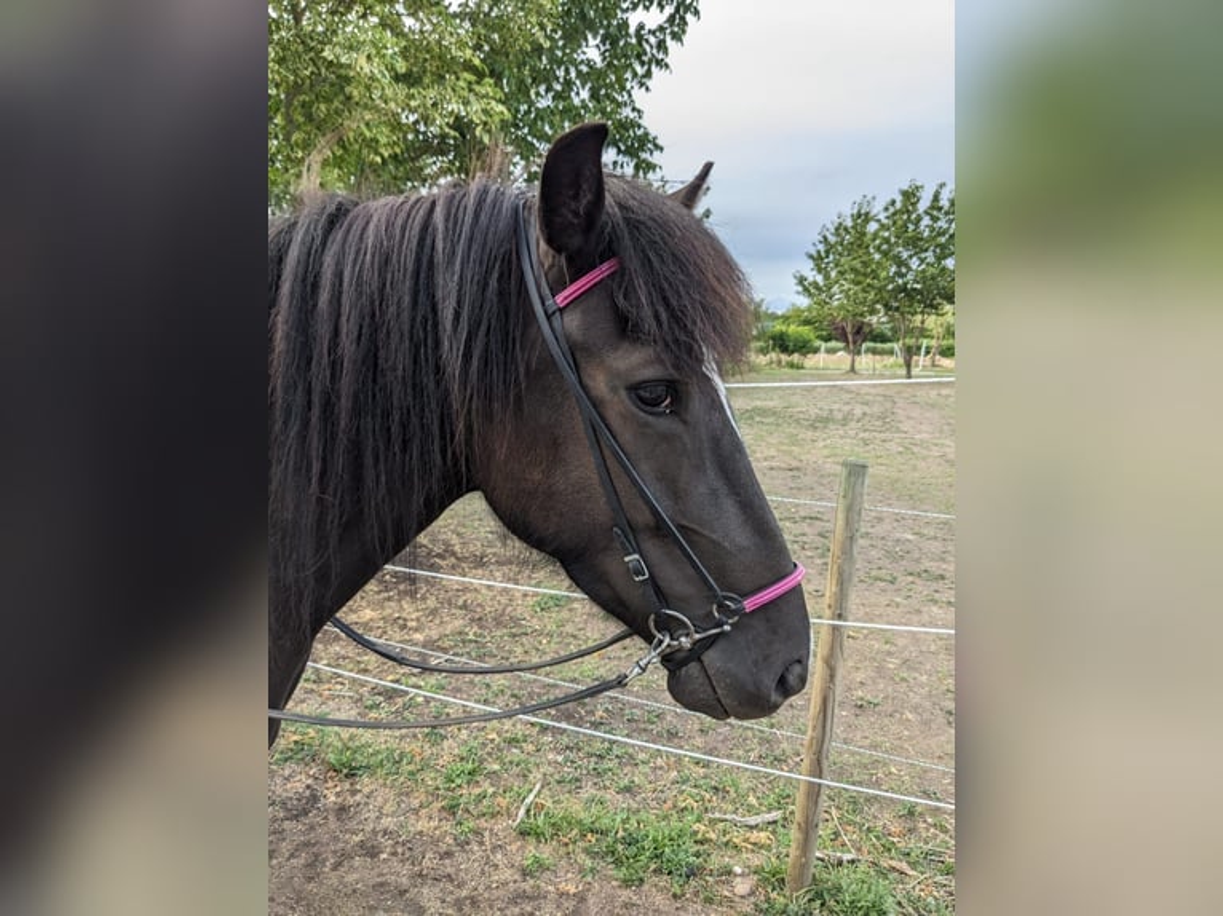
Q: How far does the camera sit from the bridle?
A: Roughly 0.95 metres.
